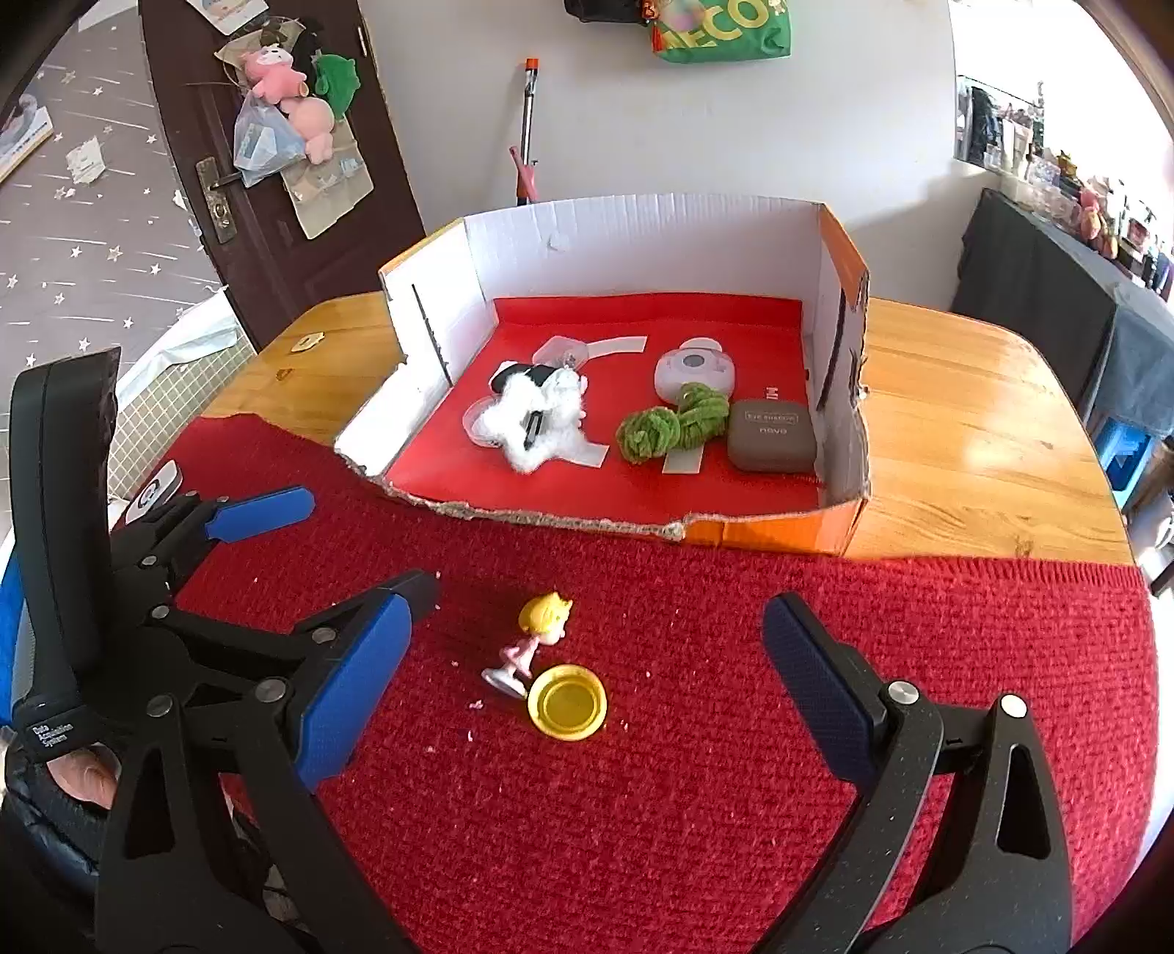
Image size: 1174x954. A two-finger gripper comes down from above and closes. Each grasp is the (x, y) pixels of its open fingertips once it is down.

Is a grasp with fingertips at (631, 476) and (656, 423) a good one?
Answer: Yes

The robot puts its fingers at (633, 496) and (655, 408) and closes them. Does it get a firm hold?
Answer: Yes

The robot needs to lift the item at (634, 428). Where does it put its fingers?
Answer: [[588, 431], [699, 479]]

